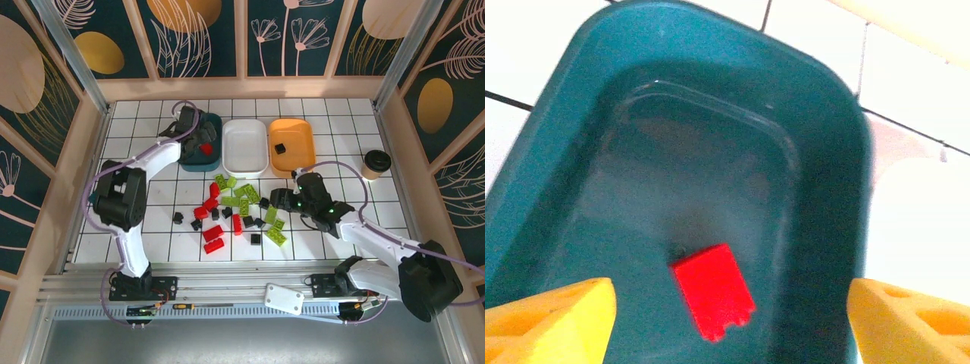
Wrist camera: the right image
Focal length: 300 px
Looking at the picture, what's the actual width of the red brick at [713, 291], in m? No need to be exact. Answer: I'd say 0.03 m.
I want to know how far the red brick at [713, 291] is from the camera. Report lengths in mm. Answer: Estimated at 155 mm.
